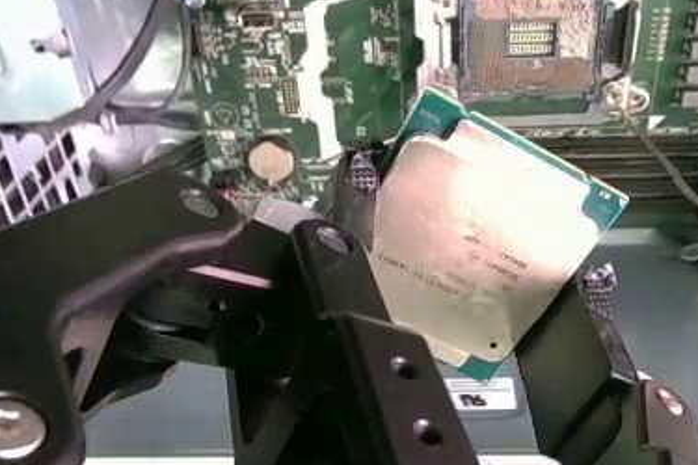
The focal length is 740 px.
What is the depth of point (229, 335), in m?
0.107
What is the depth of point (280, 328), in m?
0.109
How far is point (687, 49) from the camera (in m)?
0.297
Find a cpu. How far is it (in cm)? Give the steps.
Position in the image: (492, 252)
Endpoints: (376, 188), (557, 291)
Apparent size = sqrt((557 - 376)^2 + (291 - 188)^2) = 208 px
Real size: about 4.3 cm
Depth = focal length * real size / apparent size = 740 * 4.3 / 208 = 15.3 cm
